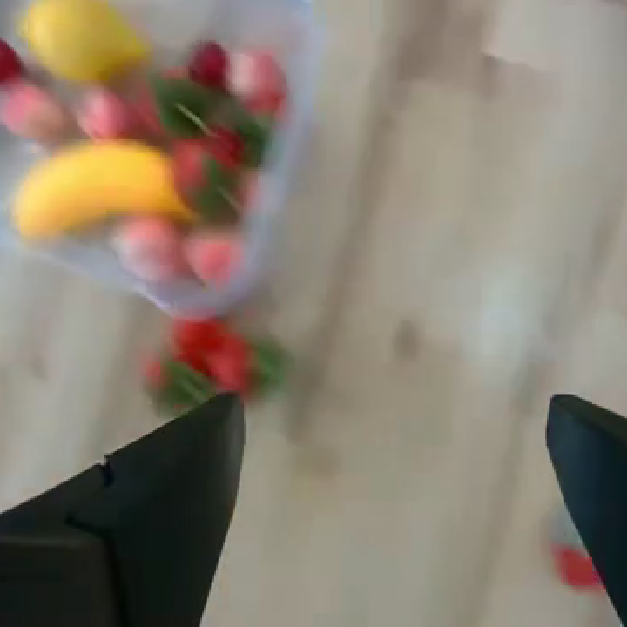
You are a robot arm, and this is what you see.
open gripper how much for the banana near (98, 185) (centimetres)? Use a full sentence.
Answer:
The real width of the banana near (98, 185) is roughly 4.1 centimetres.
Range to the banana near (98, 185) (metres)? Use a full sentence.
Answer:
The banana near (98, 185) sits 0.268 metres from the camera.
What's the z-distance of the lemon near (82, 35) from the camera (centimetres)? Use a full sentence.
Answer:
The camera is separated from the lemon near (82, 35) by 26.4 centimetres.
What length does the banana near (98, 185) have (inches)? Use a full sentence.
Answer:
In real life, the banana near (98, 185) is about 3.1 inches long.
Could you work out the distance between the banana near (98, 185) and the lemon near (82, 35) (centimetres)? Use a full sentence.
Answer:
Measured in 3D, the distance from the banana near (98, 185) to the lemon near (82, 35) is 7.1 centimetres.
